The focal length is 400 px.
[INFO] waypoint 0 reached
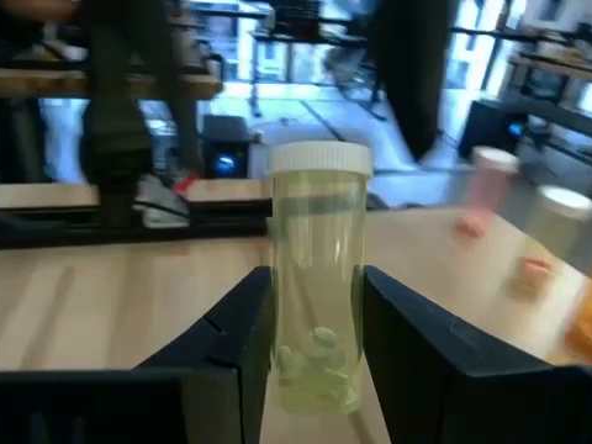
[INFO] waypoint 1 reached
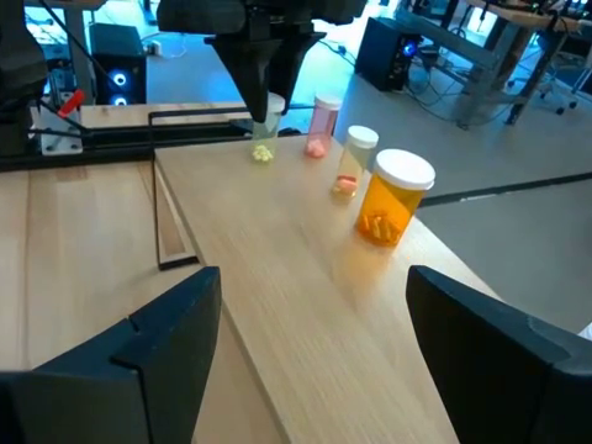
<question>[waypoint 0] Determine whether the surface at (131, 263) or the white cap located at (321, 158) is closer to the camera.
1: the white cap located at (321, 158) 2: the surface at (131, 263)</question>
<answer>1: the white cap located at (321, 158)</answer>
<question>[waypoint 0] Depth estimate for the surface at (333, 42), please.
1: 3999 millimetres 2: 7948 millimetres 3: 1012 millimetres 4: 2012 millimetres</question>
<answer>1: 3999 millimetres</answer>
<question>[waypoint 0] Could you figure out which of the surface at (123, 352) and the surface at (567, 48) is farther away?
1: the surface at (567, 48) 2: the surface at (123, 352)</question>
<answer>1: the surface at (567, 48)</answer>
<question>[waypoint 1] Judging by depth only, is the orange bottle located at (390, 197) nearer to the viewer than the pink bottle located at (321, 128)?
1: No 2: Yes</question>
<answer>2: Yes</answer>
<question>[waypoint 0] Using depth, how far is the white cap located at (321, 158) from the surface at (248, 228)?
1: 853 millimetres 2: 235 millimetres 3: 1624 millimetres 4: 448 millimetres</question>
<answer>4: 448 millimetres</answer>
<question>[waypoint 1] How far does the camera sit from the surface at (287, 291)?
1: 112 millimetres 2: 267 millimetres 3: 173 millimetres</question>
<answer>2: 267 millimetres</answer>
